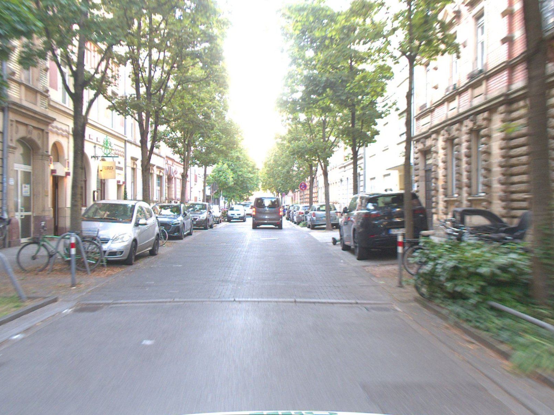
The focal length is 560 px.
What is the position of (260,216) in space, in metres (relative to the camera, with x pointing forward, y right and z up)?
(33.28, -1.01, -0.51)

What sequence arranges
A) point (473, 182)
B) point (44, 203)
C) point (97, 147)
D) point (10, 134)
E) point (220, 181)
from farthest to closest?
1. point (220, 181)
2. point (97, 147)
3. point (44, 203)
4. point (473, 182)
5. point (10, 134)

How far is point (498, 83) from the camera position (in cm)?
1642

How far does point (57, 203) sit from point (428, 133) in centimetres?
1540

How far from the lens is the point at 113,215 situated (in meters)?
14.9

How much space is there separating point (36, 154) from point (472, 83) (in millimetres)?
15130

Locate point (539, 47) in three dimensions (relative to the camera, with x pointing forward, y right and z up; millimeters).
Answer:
(6536, 3040, 1769)

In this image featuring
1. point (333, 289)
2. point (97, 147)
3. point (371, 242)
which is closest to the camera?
point (333, 289)

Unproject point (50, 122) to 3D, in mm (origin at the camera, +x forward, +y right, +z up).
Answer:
(19923, -8174, 2913)

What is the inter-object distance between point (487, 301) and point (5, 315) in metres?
6.61

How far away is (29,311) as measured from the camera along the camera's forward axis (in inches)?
322

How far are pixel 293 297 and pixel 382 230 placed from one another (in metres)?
5.71

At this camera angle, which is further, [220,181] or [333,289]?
[220,181]

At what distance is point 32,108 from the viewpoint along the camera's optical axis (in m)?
18.6

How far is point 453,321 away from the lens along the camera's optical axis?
24.3 feet

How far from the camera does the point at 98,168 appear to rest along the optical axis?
26.6 m

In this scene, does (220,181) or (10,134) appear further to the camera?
(220,181)

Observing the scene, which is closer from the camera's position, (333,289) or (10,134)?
(333,289)

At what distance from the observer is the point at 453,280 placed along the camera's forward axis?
7.91m

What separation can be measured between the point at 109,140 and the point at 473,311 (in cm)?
2458

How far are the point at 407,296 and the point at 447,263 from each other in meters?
1.46

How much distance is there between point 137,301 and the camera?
30.7 ft

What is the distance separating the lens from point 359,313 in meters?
8.37
